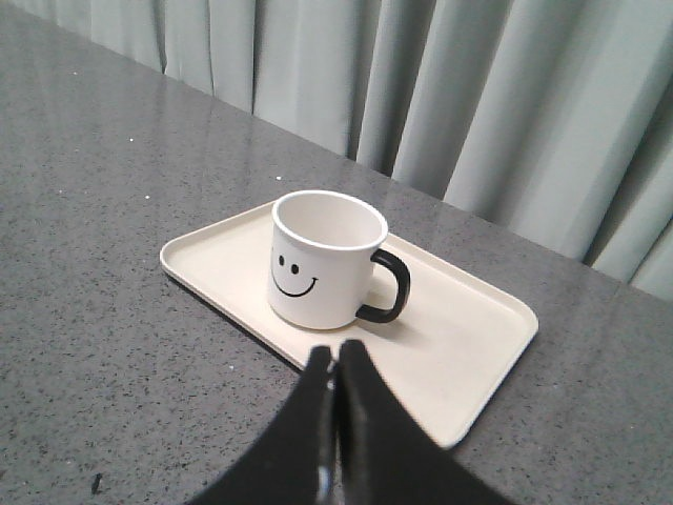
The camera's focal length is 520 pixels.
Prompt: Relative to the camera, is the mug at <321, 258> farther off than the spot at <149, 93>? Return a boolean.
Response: False

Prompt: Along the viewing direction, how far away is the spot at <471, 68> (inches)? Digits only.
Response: 25.5

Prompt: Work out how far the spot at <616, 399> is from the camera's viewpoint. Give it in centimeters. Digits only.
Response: 42.8

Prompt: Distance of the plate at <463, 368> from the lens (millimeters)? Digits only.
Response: 422

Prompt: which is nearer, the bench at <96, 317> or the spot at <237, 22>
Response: bench at <96, 317>

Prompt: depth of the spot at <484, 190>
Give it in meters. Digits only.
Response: 0.673

